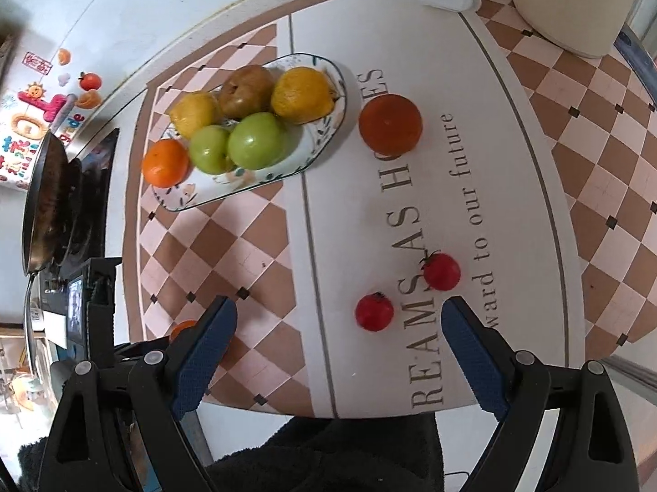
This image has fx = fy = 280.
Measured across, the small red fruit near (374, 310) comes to 3.2 cm.
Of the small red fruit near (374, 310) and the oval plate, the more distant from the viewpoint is the oval plate.
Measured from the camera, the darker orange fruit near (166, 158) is 28.5 cm away.
